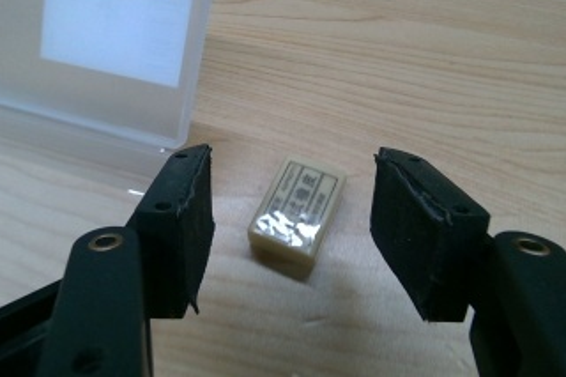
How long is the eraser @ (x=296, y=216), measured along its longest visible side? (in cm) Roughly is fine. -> Based on the photo, the length of the eraser @ (x=296, y=216) is estimated at 3 cm.
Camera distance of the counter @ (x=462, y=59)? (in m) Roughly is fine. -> The counter @ (x=462, y=59) has a depth from the camera of 0.18 m.
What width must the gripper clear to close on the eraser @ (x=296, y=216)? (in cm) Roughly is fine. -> For the eraser @ (x=296, y=216), the width is 2 cm.
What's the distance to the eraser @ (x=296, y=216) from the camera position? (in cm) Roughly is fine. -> Measured from the camera, the eraser @ (x=296, y=216) is 12 cm away.
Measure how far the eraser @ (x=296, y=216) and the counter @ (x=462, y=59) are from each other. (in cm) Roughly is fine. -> The eraser @ (x=296, y=216) and the counter @ (x=462, y=59) are 12 cm apart.
